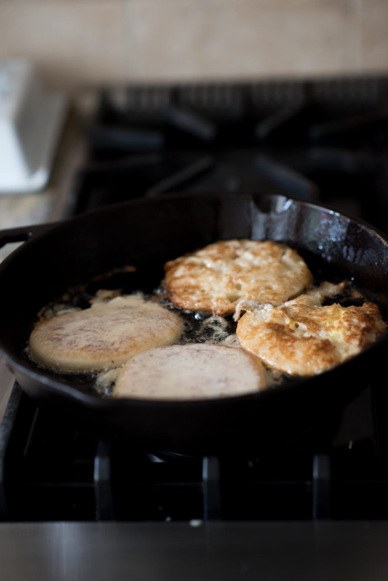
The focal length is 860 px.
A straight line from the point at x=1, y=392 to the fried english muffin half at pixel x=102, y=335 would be 70mm long.
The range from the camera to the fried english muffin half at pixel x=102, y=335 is 515mm.
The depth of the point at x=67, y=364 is 499mm.
